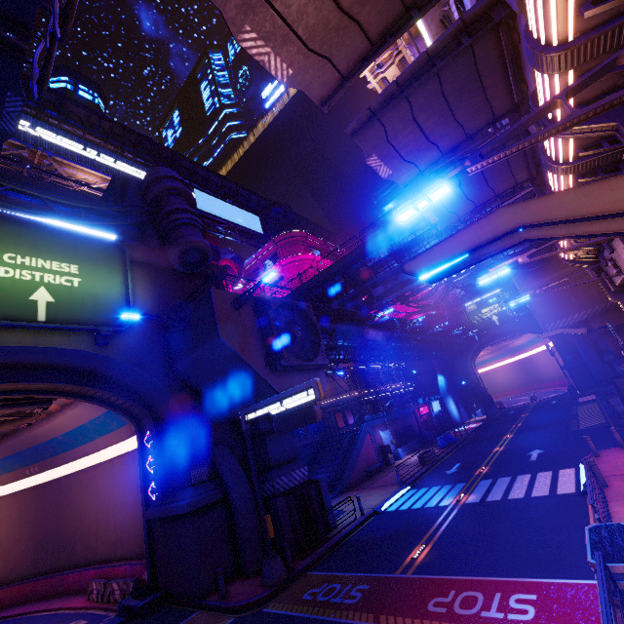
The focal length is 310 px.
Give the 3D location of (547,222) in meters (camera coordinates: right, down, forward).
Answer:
(1.26, -0.48, 1.67)

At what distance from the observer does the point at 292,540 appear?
50.5 ft

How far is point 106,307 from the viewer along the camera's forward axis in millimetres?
16031

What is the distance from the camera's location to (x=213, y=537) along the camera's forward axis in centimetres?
1518

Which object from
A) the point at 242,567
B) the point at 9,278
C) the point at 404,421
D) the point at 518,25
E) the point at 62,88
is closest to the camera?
the point at 518,25

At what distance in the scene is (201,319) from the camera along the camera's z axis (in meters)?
16.2

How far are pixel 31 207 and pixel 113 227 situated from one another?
12.6ft

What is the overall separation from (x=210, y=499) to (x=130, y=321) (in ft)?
33.0

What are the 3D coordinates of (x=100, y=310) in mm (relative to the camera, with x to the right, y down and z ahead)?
(-10666, -74, 15766)

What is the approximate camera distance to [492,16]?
268 inches

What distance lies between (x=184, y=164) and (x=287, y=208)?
17181 mm

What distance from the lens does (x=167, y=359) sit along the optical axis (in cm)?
1789

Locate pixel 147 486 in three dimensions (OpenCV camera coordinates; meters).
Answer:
(-9.74, 10.32, 18.50)

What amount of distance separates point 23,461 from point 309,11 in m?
35.1

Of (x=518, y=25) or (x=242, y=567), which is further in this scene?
(x=242, y=567)

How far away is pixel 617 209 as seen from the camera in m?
1.48

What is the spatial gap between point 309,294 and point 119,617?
2562cm

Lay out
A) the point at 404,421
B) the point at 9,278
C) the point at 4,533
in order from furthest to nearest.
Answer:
the point at 404,421, the point at 4,533, the point at 9,278

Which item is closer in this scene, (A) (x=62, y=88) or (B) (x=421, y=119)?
(B) (x=421, y=119)

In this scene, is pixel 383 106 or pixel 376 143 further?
pixel 376 143

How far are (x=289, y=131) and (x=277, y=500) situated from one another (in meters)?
79.7

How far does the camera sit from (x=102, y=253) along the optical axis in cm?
1716

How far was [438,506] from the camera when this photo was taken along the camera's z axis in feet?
55.5
